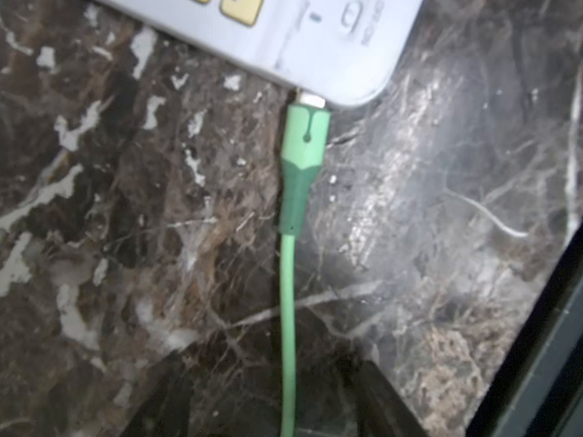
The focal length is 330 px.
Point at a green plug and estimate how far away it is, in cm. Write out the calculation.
Location: (308, 120)
Edges: (291, 235), (309, 105)
Size in the image = √((309 - 291)² + (235 - 105)²) = 131 px
Real size ≈ 3.2 cm
Depth = focal length · real size / size in the image = 330 · 3.2 / 131 = 8.1 cm
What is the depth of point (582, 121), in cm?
9.1
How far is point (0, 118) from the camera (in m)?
0.088
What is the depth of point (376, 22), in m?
0.083
